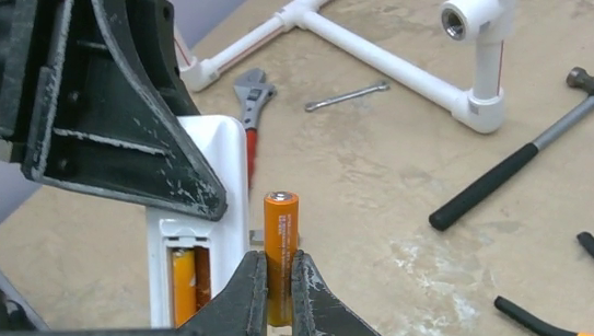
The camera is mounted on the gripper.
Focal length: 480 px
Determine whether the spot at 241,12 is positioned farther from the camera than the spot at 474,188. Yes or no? Yes.
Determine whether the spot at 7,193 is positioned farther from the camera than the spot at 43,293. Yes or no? Yes.
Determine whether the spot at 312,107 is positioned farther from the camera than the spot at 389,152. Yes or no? Yes.
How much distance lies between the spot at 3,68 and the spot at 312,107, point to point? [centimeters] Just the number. 42.6
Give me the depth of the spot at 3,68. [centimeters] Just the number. 21.2
